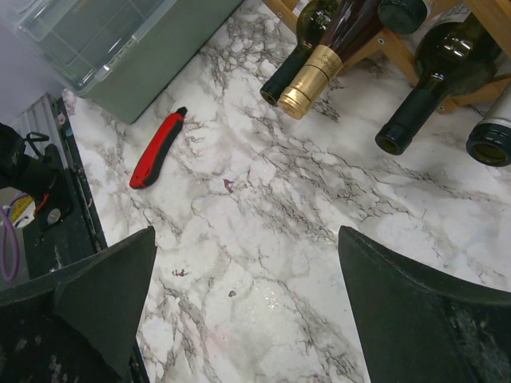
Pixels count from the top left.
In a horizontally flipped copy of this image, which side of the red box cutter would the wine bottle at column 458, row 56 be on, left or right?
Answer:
left
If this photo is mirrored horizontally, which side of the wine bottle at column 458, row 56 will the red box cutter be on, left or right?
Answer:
right
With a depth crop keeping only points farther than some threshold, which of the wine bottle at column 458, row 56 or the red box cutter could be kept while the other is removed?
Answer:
the red box cutter
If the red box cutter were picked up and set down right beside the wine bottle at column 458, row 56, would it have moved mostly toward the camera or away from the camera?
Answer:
toward the camera
